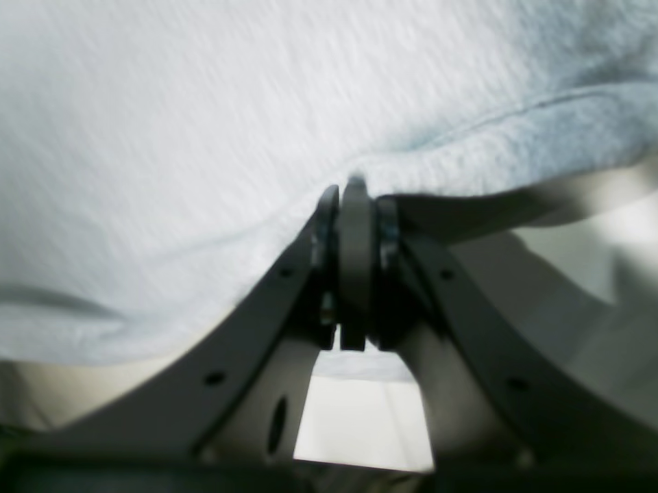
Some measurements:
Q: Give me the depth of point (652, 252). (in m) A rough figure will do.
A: 0.14
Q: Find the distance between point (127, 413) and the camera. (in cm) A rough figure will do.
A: 5
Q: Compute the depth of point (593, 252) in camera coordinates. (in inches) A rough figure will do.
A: 6
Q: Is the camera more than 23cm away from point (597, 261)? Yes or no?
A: No.
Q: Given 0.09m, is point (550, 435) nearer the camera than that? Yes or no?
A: Yes.
